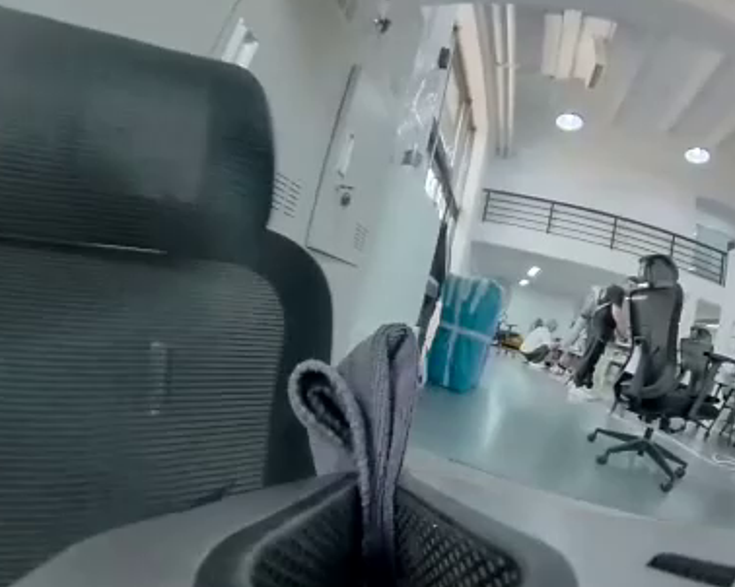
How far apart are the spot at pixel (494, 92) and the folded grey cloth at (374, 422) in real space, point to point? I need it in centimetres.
I'd say 648 centimetres.
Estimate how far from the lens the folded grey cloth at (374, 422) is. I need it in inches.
4 inches, roughly.
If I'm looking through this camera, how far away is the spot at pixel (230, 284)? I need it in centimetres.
About 25 centimetres from the camera.
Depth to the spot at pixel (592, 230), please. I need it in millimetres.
The spot at pixel (592, 230) sits about 5466 millimetres away.
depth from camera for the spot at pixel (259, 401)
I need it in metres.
0.24 metres, roughly.
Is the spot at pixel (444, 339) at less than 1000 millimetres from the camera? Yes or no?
No
